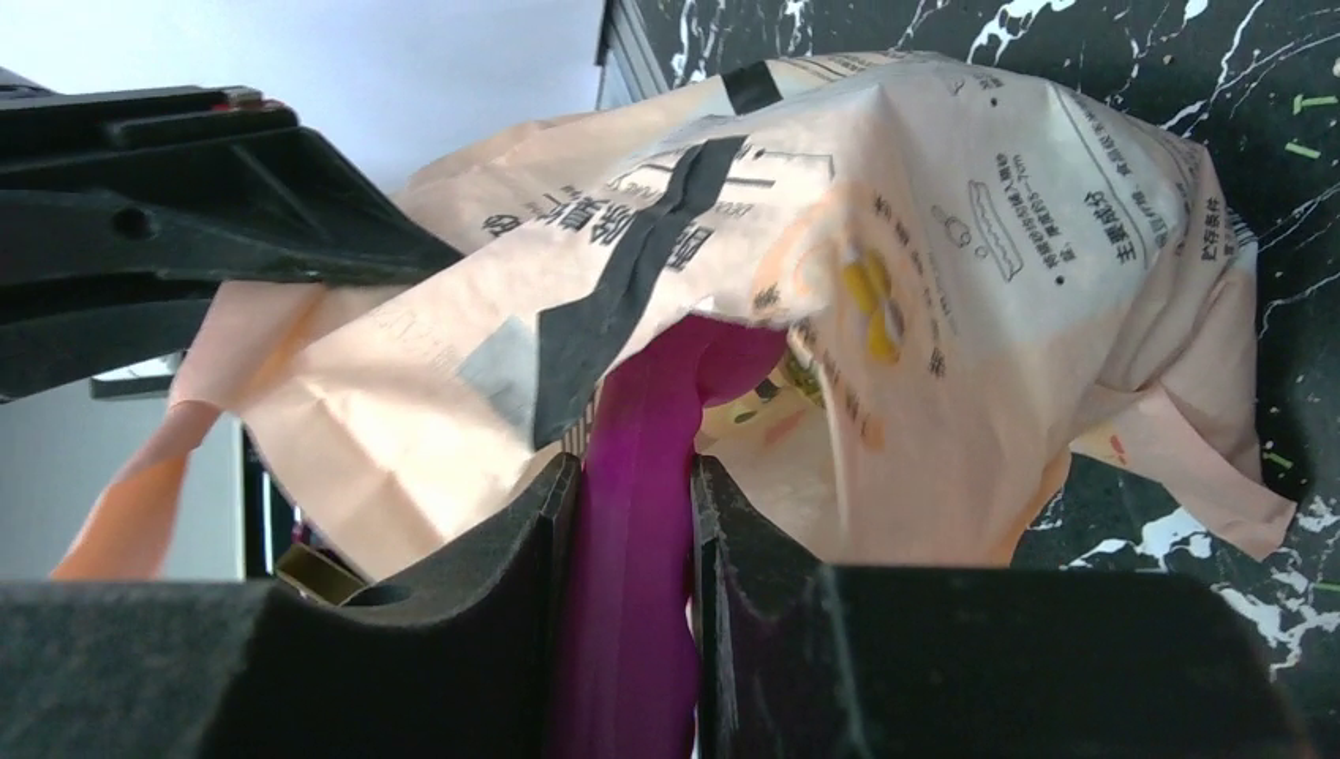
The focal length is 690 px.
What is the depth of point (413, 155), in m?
0.76
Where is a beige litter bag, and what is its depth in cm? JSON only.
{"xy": [937, 217], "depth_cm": 14.6}
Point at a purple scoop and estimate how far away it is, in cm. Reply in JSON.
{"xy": [626, 683], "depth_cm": 9.5}
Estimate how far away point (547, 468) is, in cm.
13.3
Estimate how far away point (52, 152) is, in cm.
18.2
